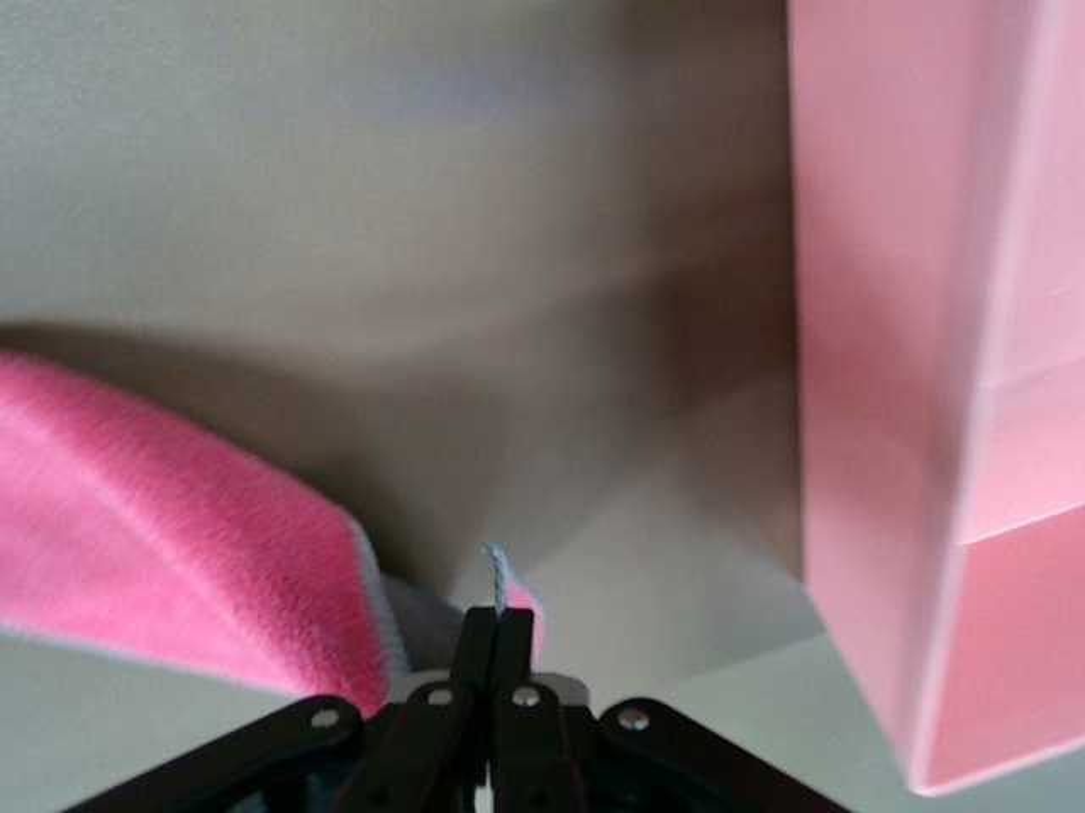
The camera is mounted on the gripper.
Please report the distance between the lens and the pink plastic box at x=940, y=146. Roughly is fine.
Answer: The pink plastic box at x=940, y=146 has a depth from the camera of 142 millimetres.
